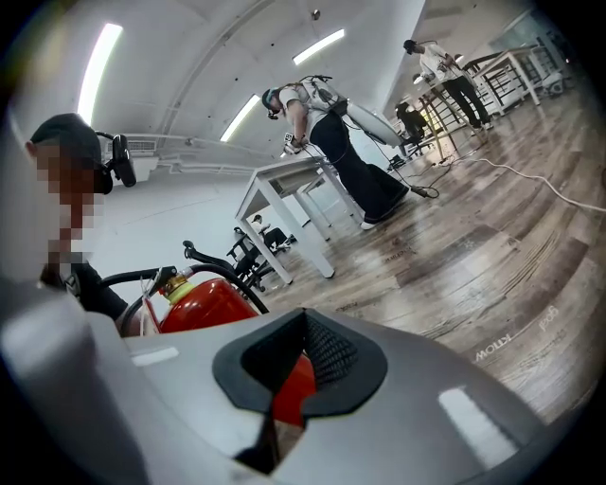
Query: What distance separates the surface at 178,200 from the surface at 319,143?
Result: 309 cm.
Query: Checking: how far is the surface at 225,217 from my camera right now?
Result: 317 cm.
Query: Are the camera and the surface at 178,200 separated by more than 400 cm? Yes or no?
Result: No.
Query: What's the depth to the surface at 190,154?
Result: 262 cm.
